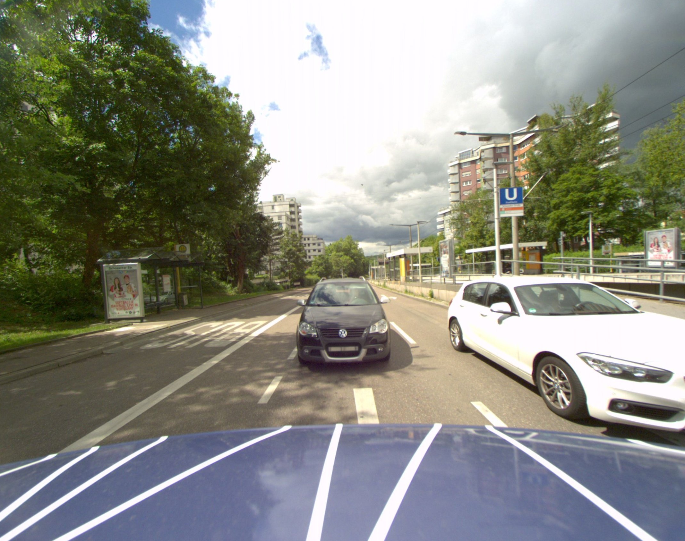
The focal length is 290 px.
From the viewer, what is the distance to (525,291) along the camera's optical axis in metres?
4.29

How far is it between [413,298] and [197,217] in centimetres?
1309

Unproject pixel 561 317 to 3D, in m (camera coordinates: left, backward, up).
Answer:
(-3.37, -4.53, -0.73)

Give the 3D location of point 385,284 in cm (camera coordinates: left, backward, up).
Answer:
(-548, -3787, -185)

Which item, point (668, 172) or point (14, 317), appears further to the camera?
point (668, 172)

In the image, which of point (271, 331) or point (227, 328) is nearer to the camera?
point (271, 331)

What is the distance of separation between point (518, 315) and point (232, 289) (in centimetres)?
2950

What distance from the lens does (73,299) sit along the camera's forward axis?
14.3m

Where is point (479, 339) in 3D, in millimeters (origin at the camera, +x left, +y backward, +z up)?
(-2112, -4506, -1074)

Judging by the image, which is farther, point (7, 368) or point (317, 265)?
point (317, 265)

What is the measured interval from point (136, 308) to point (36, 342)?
2803 millimetres

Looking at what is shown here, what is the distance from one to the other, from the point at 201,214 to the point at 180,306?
16.8 feet

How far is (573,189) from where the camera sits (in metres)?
40.9

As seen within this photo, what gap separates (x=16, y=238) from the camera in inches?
268

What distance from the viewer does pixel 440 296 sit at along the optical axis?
15.0 meters

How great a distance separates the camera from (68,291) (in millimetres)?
13274

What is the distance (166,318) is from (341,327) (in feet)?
36.6

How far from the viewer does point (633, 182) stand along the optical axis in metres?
37.3

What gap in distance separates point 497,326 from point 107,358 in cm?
809

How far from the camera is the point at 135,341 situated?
25.6 feet

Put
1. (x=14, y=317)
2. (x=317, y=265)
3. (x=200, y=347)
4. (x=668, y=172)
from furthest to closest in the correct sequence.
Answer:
(x=317, y=265)
(x=668, y=172)
(x=14, y=317)
(x=200, y=347)

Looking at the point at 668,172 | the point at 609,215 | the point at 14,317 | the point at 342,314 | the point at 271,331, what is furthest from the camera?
the point at 609,215

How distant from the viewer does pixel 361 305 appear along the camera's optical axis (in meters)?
6.52
